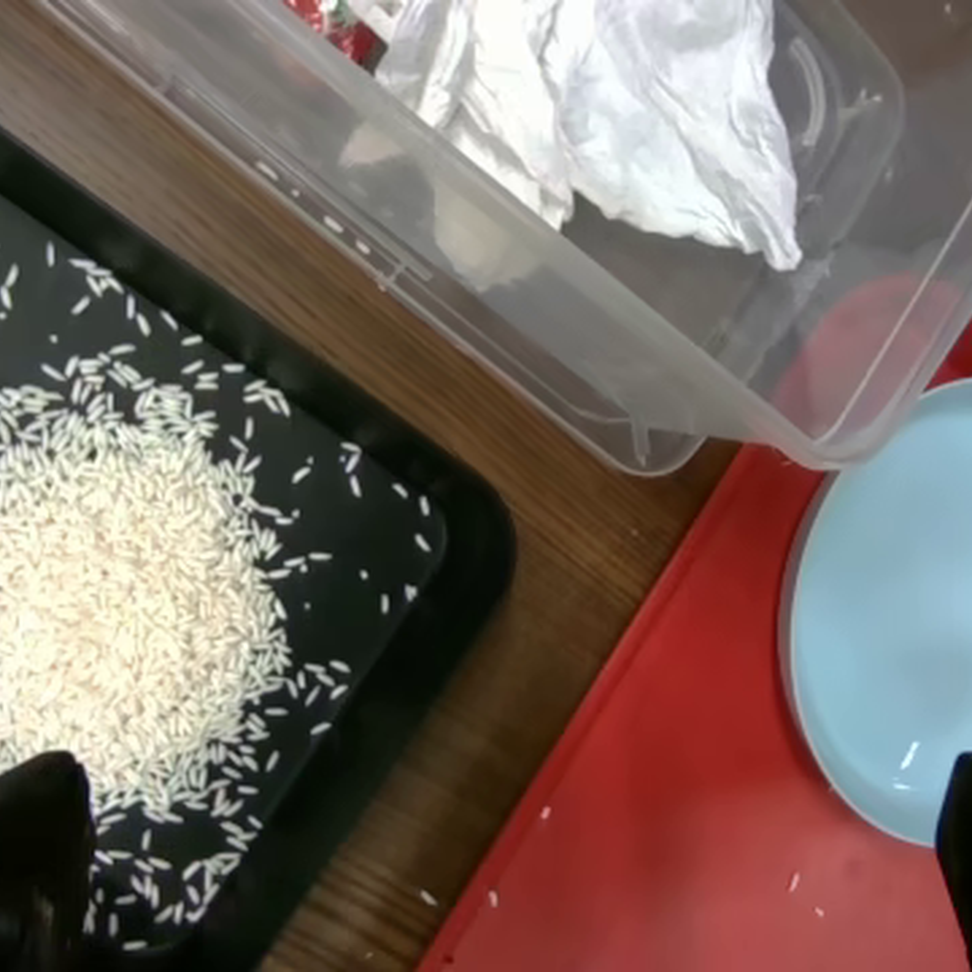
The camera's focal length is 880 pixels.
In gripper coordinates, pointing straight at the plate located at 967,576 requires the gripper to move down.
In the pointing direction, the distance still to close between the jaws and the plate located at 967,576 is 237 mm.
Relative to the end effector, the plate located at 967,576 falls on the right.
